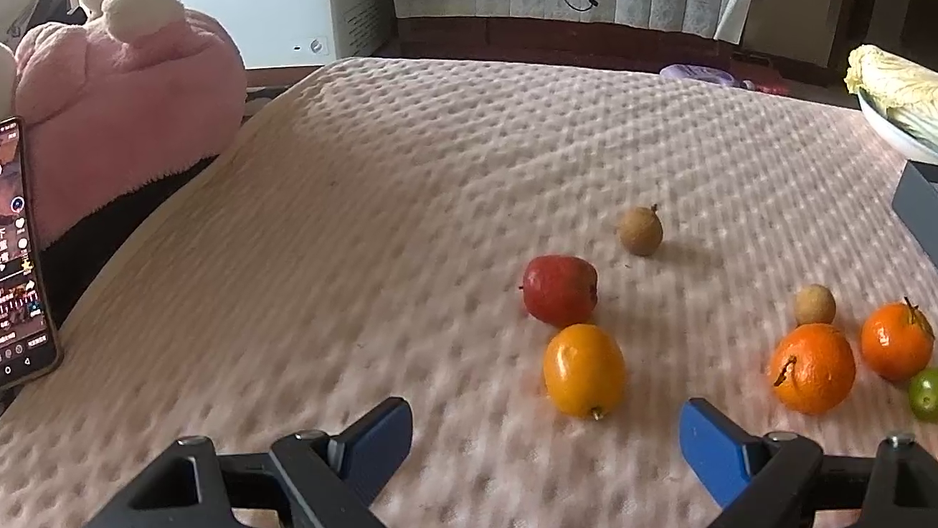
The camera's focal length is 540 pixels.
how wide would u say the yellow fruit @ (583, 368) is
Answer in cm.
=> 3.2 centimetres.
Work out whether the yellow fruit @ (583, 368) or the pink plush toy @ (125, 99) is the more distant one.
=> The pink plush toy.
Tell me which of the red apple @ (558, 287) and the pink quilted cover @ (343, 261) sits nearer to the lens.
=> The red apple.
